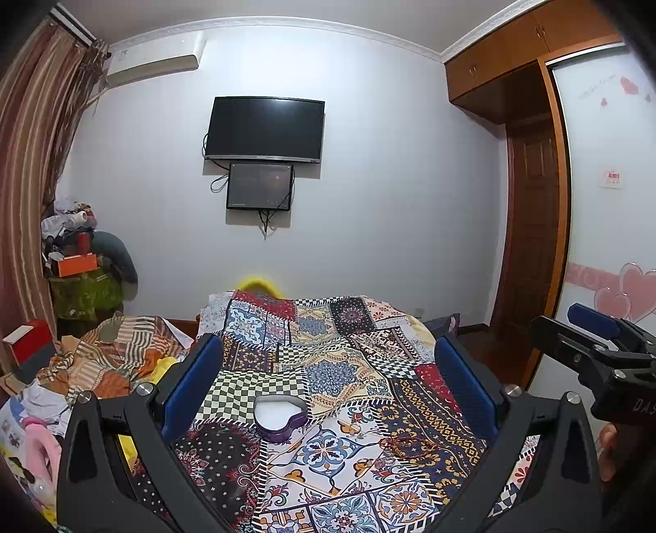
Q1. Figure out whether the TV located at (265,129) or pixel (484,272) is nearer the camera.
A1. the TV located at (265,129)

Q2. Figure out whether the patchwork bedspread located at (340,369) or pixel (330,213) is nearer the camera.
A2. the patchwork bedspread located at (340,369)

Q3. Figure out whether the open purple heart-shaped box located at (280,417) or pixel (479,327) is nearer the camera.
A3. the open purple heart-shaped box located at (280,417)

